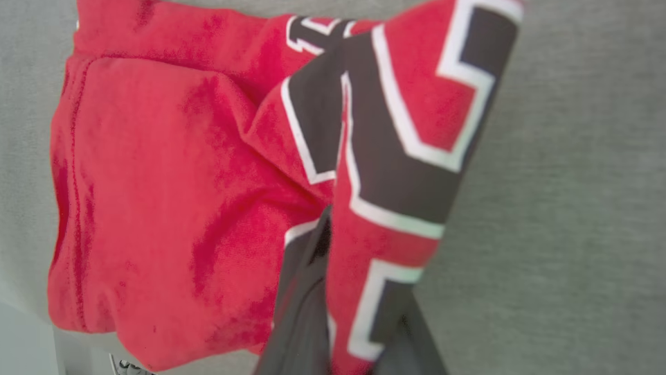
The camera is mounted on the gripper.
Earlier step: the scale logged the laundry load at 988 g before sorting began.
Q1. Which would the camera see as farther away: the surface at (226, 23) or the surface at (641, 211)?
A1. the surface at (226, 23)

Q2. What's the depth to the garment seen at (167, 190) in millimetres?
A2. 130 mm

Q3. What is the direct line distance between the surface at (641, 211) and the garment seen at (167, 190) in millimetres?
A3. 161 mm

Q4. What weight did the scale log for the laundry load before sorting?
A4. 988 g

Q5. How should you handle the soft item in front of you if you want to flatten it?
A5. Grip it gently by an edge and pull slowly so the creases smooth out without the fabric bunching.

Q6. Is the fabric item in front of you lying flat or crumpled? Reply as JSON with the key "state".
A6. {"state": "crumpled"}

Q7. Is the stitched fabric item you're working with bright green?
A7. No, the stitched fabric item is red, with black and white markings.

